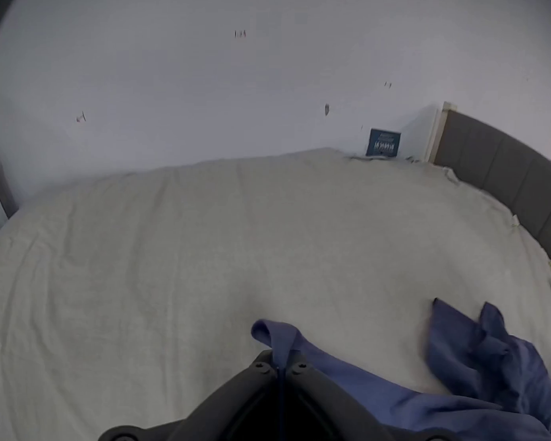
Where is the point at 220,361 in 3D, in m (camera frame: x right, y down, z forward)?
(-0.067, 0.163, 0.224)

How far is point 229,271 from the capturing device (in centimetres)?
34.3

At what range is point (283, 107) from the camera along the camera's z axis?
0.806 meters

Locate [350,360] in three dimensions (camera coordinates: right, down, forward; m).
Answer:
(0.093, 0.169, 0.228)

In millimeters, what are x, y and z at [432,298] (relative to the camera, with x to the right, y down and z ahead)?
(262, 121, 300)

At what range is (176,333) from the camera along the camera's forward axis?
249 mm

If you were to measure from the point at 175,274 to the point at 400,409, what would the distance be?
0.359 meters

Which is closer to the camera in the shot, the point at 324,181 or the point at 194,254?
the point at 194,254

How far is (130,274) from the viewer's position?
32.4 centimetres

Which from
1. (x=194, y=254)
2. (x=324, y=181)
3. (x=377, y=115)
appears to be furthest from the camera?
(x=377, y=115)

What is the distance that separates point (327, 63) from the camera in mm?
731

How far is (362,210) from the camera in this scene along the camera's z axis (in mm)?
504

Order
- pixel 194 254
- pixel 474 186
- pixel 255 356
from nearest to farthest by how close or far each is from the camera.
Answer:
1. pixel 255 356
2. pixel 194 254
3. pixel 474 186

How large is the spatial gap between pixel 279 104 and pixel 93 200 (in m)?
0.726

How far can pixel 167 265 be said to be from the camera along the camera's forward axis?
0.346 m

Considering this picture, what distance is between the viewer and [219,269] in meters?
0.345

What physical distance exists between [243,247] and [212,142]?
0.591m

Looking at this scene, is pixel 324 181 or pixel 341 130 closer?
pixel 324 181

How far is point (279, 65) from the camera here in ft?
2.336

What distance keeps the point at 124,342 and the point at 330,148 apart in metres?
0.952

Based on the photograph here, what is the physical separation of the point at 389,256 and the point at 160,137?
33.46 inches

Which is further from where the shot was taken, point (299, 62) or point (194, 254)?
point (299, 62)

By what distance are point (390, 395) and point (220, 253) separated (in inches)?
12.90
